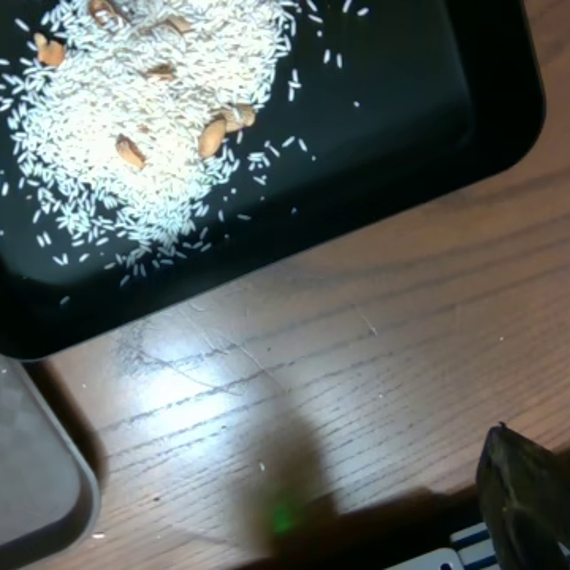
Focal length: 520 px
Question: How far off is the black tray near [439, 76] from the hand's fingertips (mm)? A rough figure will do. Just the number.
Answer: 230

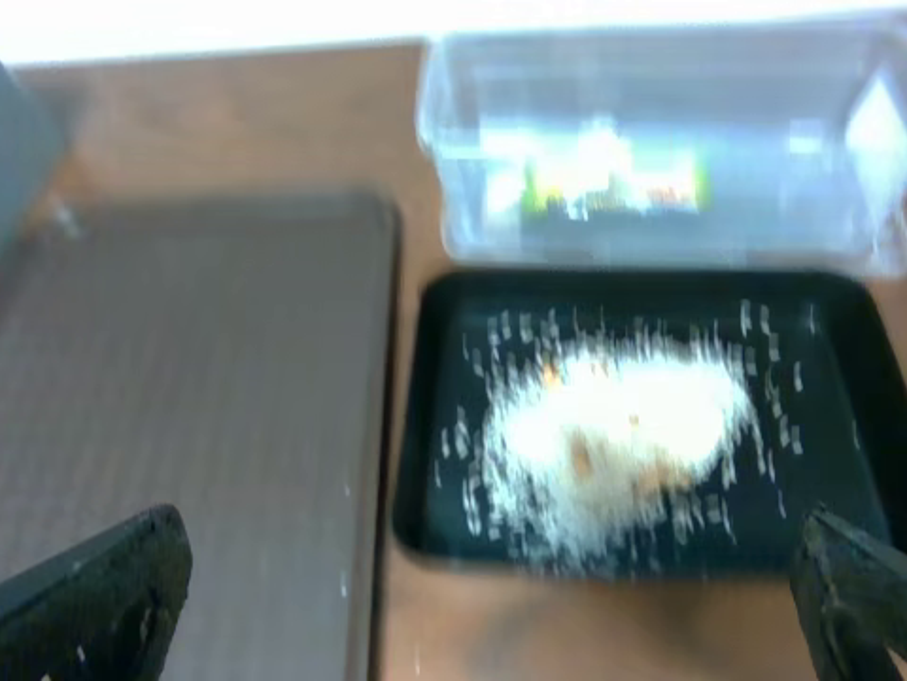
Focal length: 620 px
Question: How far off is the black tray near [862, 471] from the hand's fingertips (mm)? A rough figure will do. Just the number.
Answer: 330

